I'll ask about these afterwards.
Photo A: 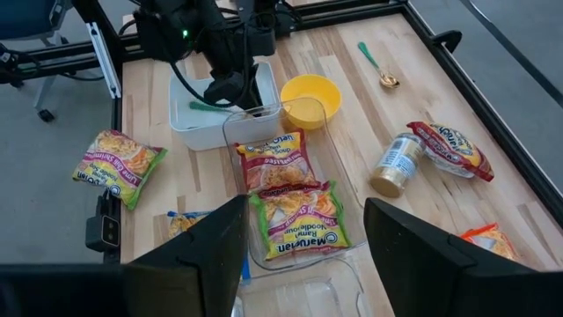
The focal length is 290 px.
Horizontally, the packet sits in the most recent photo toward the right.
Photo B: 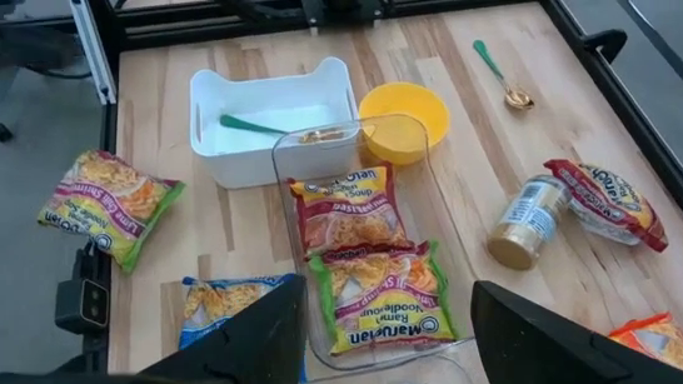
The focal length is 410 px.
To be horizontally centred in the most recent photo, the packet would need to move right.
